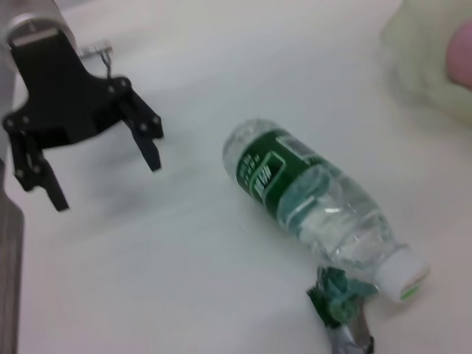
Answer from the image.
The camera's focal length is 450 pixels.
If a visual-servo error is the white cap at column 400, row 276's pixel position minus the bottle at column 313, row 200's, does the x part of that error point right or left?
right
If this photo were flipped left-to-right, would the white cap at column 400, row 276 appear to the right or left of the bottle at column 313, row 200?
left
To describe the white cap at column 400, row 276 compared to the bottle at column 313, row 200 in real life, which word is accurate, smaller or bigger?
smaller
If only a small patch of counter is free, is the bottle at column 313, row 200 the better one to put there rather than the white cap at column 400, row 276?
no
